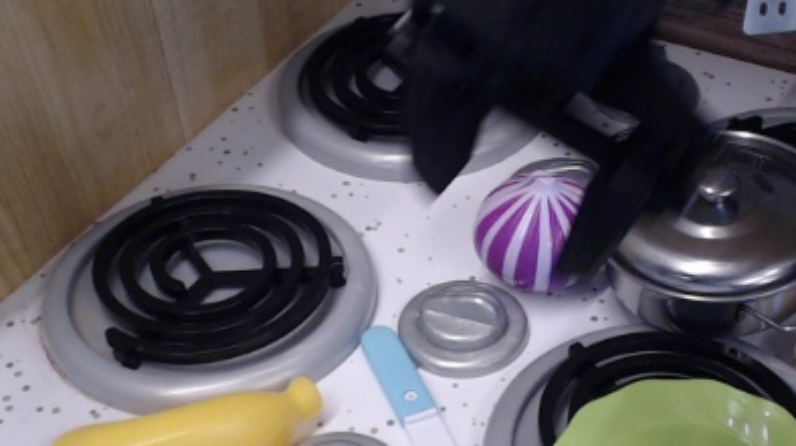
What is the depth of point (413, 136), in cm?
37.0
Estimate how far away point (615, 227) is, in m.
0.351
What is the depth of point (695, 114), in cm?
33.6
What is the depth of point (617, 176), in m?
0.339
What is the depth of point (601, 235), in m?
0.356
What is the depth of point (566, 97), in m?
0.333
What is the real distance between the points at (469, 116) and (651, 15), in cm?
6.6
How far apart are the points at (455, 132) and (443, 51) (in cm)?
3.0
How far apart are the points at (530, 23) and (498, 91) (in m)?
0.034
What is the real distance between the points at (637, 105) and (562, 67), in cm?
2.3
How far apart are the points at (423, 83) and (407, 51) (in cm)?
1.5
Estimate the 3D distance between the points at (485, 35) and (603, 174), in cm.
5.0
